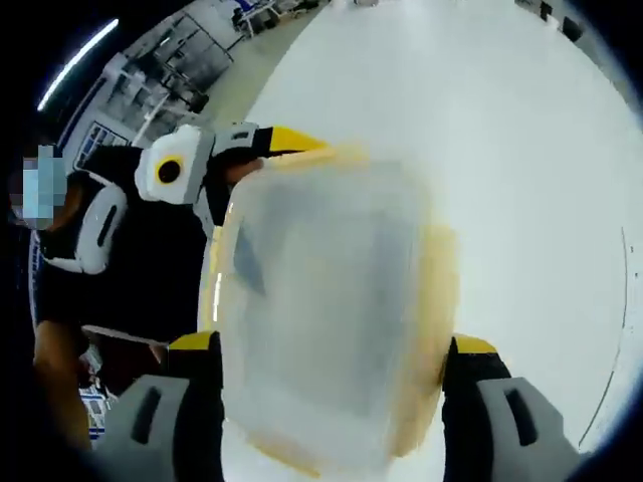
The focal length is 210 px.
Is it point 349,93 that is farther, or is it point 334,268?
point 349,93

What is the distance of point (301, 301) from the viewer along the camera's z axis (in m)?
0.192

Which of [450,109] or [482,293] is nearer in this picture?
[482,293]

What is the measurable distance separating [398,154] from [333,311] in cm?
16.2

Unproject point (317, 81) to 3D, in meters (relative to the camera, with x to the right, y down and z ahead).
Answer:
(-0.024, -0.265, 0.270)

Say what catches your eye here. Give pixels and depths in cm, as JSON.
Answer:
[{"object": "lid", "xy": [326, 301], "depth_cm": 18.3}]

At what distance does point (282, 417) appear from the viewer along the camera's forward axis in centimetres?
16.9

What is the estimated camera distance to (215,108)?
219.6 cm

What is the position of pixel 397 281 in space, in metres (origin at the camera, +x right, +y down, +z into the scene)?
(0.052, 0.030, 0.164)

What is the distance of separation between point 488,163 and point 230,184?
0.278 m

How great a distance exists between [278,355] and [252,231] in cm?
14.2

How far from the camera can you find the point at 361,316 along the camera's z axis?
0.168 meters

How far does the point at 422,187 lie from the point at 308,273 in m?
0.131

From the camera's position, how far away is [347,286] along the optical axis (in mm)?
179

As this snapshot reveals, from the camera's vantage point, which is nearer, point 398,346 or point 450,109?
point 398,346

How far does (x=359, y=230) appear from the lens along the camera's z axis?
187mm

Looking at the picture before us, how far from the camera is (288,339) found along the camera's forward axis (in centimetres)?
18.8

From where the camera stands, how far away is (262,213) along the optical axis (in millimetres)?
236
